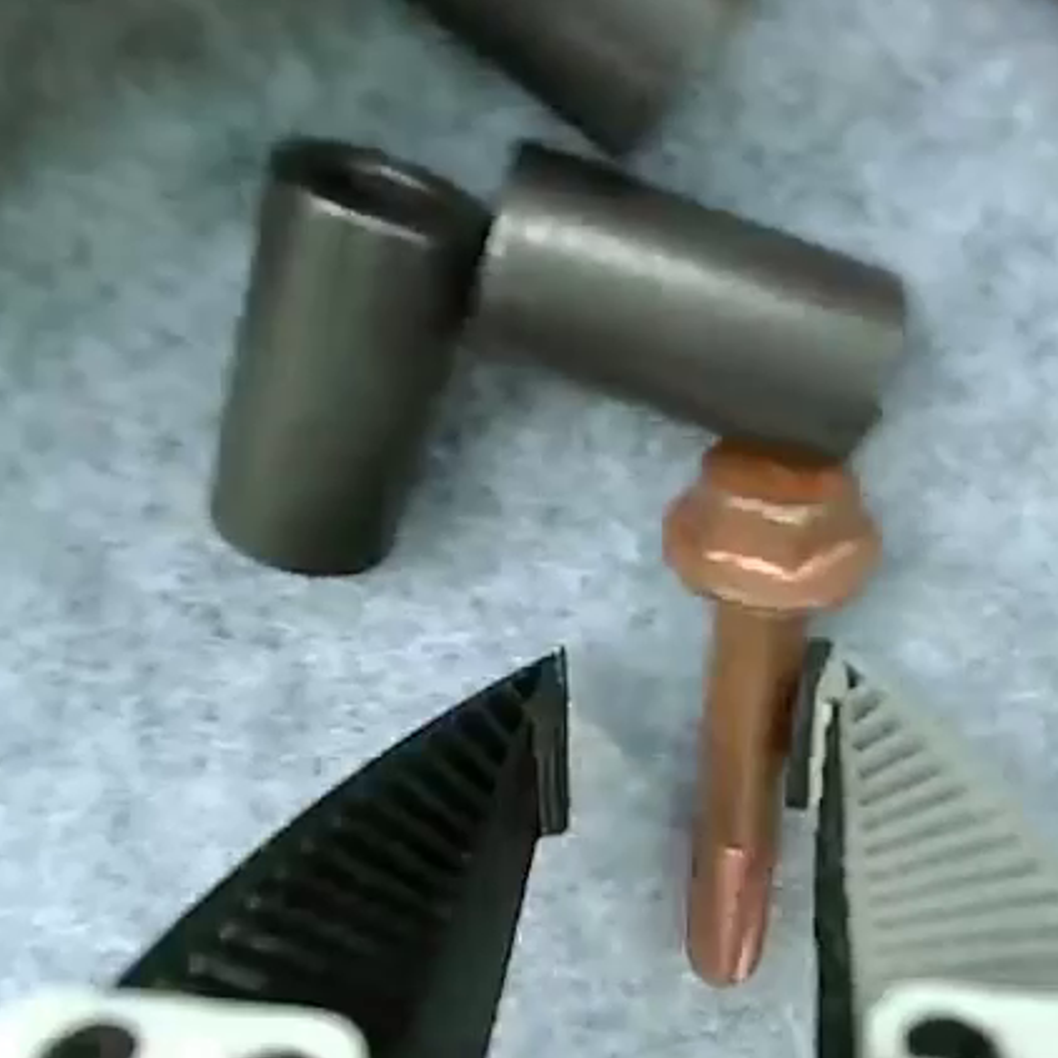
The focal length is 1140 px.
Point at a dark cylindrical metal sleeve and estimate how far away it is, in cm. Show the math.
Location: (675, 304)
Opposite edges: (490, 236), (883, 381)
Size in pixels = sqrt((883 - 490)^2 + (381 - 236)^2) = 419 px
True size ≈ 3.1 cm
Depth = focal length * true size / size in pixels = 1140 * 3.1 / 419 = 8.4 cm
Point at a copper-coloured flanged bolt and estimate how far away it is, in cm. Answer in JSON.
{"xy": [775, 535], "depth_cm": 9.6}
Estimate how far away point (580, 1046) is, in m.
0.15
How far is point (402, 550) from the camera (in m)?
0.11
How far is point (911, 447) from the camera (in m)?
0.10
